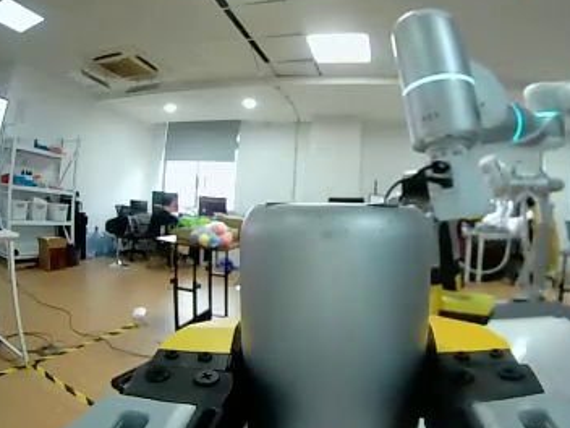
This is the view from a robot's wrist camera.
The camera is separated from the spot at (536, 245) by 6.0 ft.
The camera is separated from the spot at (140, 253) by 17.9 ft.
The camera is separated from the spot at (261, 36) by 9.9 ft.
The camera is separated from the spot at (106, 188) by 16.6 ft.
The camera is separated from the spot at (350, 120) by 15.9 ft.
The camera is separated from the spot at (518, 7) by 6.2 ft.
The range from the camera to the spot at (175, 133) is 18.2 ft.
Between the spot at (140, 253) and the spot at (536, 245), the distance is 18.0 ft.
